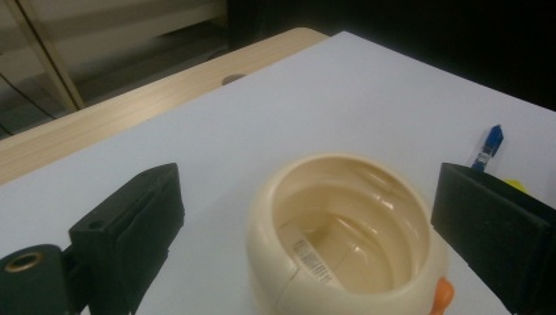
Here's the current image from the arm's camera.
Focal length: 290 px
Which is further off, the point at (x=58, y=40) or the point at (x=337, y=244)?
point at (x=58, y=40)

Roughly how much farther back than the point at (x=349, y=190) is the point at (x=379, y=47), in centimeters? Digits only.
31.0

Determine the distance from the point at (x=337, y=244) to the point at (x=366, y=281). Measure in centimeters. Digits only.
3.4

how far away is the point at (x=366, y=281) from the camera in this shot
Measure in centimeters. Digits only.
21.5

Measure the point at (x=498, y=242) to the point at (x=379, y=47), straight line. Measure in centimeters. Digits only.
49.8

